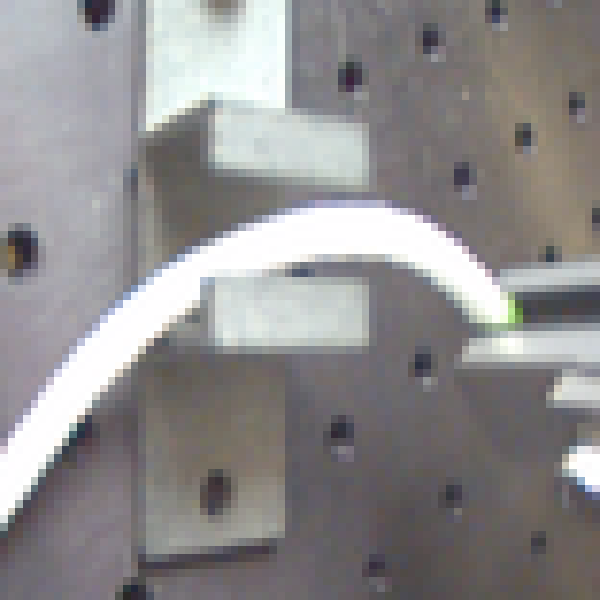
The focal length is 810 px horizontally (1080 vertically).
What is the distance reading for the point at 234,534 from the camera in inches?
5.57

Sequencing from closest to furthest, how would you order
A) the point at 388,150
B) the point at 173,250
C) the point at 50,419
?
the point at 50,419 < the point at 173,250 < the point at 388,150

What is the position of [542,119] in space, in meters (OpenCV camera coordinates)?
(0.061, -0.035, 0.198)

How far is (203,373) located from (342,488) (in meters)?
0.038

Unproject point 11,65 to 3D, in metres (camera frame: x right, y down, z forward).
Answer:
(-0.046, -0.029, 0.123)

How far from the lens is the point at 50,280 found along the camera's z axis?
0.126 metres

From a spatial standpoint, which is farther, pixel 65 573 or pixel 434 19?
pixel 434 19

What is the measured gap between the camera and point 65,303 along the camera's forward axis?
0.128 meters

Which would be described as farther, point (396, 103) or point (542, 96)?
point (542, 96)

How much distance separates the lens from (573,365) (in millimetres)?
112

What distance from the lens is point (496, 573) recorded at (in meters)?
0.186

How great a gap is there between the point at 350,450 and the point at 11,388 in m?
0.070

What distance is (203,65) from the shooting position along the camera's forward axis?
14.0cm

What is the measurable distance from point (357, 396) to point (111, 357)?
0.062 meters

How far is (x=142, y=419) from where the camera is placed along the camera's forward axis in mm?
133

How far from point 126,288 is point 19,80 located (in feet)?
0.105

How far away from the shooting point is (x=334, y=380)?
0.159 m

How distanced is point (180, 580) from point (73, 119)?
0.063m

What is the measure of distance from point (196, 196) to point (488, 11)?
0.096 m

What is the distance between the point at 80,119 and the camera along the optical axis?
13.0 cm

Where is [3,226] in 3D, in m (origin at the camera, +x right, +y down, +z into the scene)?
(-0.047, -0.009, 0.122)

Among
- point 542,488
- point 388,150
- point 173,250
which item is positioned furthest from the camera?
point 542,488

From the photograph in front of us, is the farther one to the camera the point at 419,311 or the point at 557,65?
the point at 557,65
